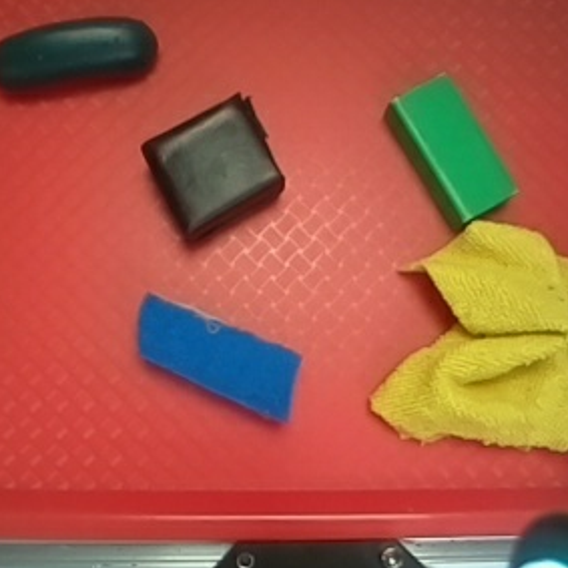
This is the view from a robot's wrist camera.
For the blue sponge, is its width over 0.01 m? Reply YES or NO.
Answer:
YES.
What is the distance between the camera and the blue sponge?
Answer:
0.255 m.
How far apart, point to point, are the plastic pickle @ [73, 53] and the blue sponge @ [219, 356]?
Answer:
0.138 m.
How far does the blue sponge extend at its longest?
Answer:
0.065 m.
